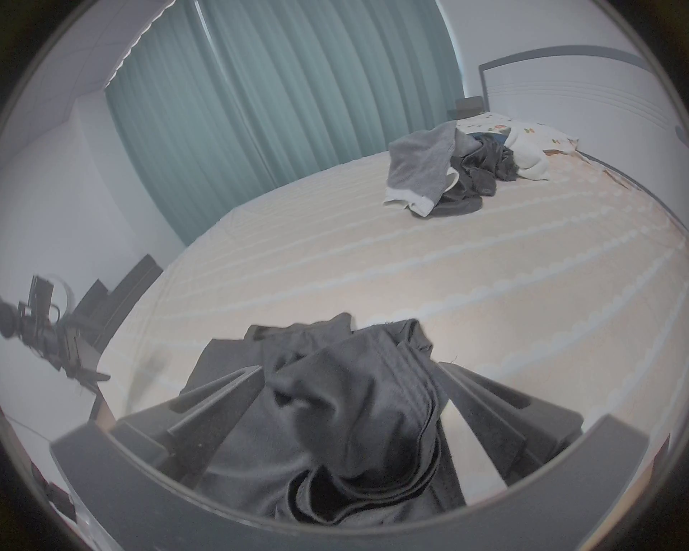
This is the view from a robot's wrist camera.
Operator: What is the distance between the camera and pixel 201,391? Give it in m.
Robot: 0.053 metres
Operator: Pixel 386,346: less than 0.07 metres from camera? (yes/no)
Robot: no
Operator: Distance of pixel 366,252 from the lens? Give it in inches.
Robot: 11.2 inches
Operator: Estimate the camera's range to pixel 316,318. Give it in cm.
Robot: 22.2 centimetres
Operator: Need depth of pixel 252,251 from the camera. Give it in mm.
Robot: 458 millimetres
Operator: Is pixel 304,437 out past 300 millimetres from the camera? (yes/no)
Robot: no
